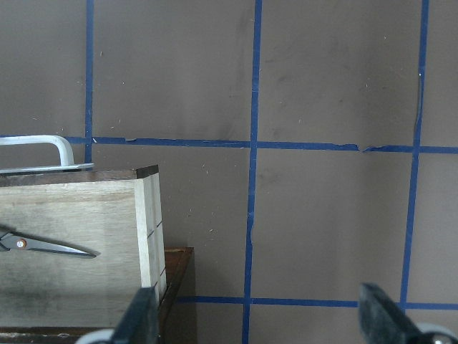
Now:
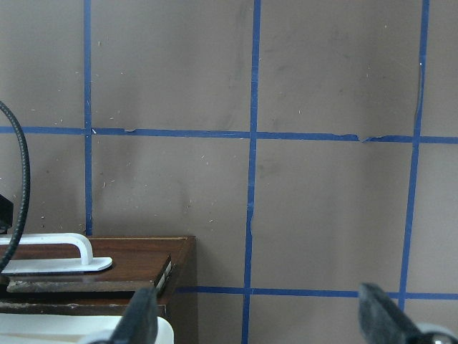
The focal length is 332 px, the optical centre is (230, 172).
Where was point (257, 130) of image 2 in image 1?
[258, 139]
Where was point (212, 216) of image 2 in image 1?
[212, 226]
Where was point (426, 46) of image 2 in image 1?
[425, 57]
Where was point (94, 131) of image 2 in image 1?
[94, 140]
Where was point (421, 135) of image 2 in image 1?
[421, 145]
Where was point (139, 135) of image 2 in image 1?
[139, 145]
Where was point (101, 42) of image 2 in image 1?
[103, 52]
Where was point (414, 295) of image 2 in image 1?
[415, 305]
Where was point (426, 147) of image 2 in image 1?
[426, 157]
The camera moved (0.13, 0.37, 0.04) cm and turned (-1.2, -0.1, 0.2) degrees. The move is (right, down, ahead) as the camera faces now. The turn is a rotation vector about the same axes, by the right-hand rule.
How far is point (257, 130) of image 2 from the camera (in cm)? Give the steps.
Match in image 1: (258, 139)
Lens distortion: small
Corrected for the turn = (258, 139) rotated by (1.2, 0.1, -0.2) degrees = (259, 132)
Parallax in x = 259 - 257 = 2 px, too small to triangulate
Depth by eye ≈ 48.6 cm
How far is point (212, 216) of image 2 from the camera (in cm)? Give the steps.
Match in image 1: (212, 226)
Lens distortion: small
Corrected for the turn = (212, 226) rotated by (1.2, 0.1, -0.2) degrees = (213, 219)
Parallax in y = 219 - 216 = 3 px, too small to triangulate
Depth by eye ≈ 50.1 cm
